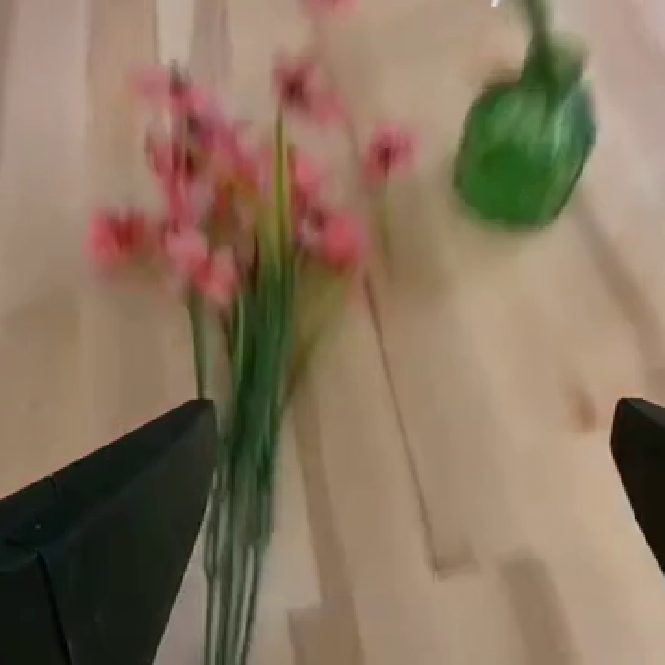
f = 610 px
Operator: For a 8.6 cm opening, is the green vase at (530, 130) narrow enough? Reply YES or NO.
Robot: YES
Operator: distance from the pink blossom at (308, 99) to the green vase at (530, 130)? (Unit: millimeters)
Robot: 150 mm
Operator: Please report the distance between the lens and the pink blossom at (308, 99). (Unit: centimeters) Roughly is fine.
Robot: 36 cm
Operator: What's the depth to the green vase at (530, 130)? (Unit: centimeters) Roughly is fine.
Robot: 27 cm
